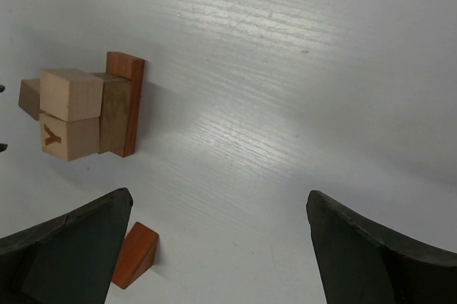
Operator: Is there more horizontal room between the lettered block at pixel 28,103 and the left edge of the photo than between it and the right edge?
Robot: No
Operator: Going to the tan cube at pixel 70,91 and then back again, does the gripper move leftward first, in the camera's view?
Robot: Yes
